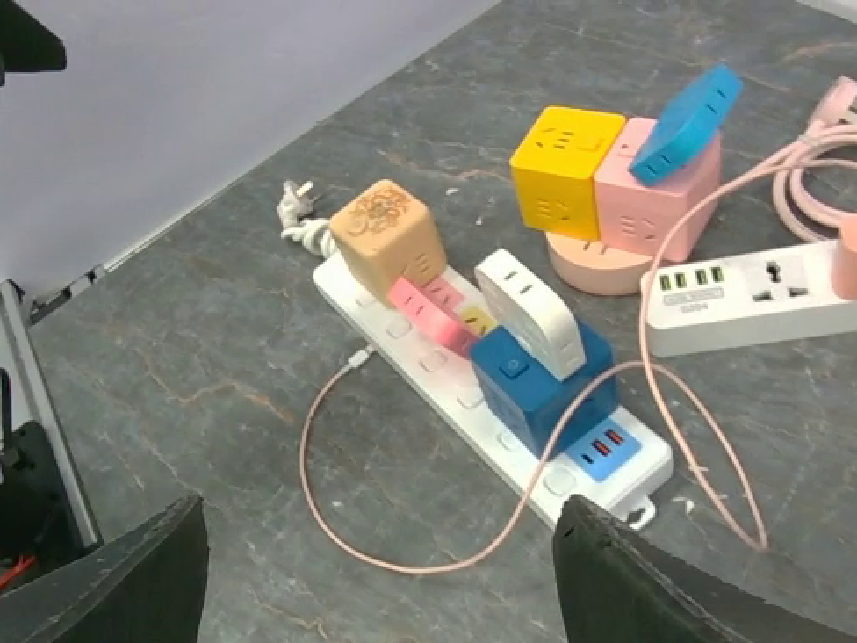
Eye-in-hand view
The forward distance from the fingertips along the gripper's axis to the white plug at pixel (529, 308) is 188 mm.
The long white power strip at pixel (745, 299) lies ahead of the gripper tips, along the gripper axis, by 266 mm.
Seen from the camera, the tan cube lies at a depth of 502 mm.
